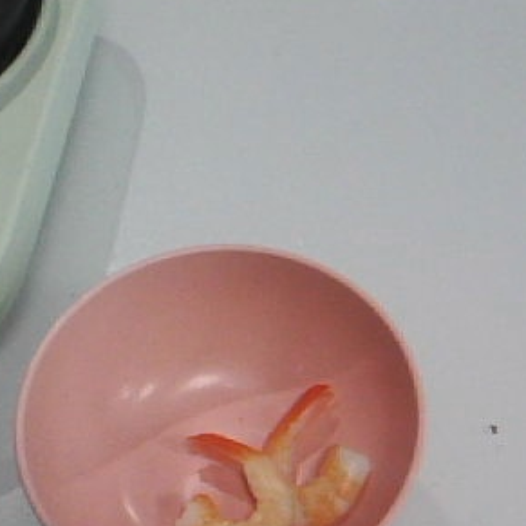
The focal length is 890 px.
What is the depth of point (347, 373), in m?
0.33
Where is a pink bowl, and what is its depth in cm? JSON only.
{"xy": [199, 340], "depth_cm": 34.4}
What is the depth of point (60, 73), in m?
0.38
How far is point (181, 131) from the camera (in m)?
0.44
